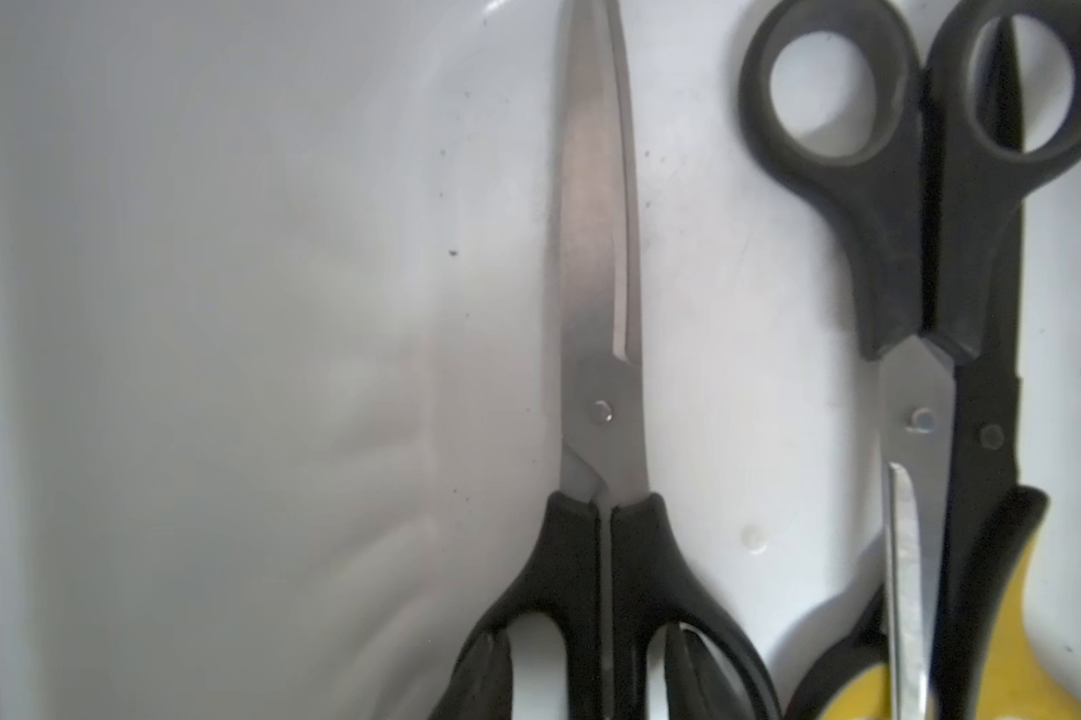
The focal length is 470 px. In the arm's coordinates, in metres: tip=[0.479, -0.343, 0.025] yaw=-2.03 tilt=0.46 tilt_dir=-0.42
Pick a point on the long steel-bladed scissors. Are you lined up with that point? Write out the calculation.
Long steel-bladed scissors: at (599, 281)
Spot straight below the gripper: (592, 649)
Offset right in the image ≈ 0.002 m
Offset up in the image ≈ 0.069 m
Image right, in the arm's axes = (cos(yaw), sin(yaw)) = (cos(-2.03), sin(-2.03)) = (-0.443, -0.896)
Image up, in the arm's axes = (-sin(yaw), cos(yaw)) = (0.896, -0.443)
Move = offset right * image right + offset up * image up = 0.002 * (-0.443, -0.896) + 0.069 * (0.896, -0.443) = (0.061, -0.032) m
Goal = tip + move = (0.479, -0.343) + (0.061, -0.032) = (0.540, -0.375) m
Length of the move = sqrt(0.061^2 + (-0.032)^2) = 0.069 m
Lined up (within 0.02 m)? 0.069 >= 0.02, so no
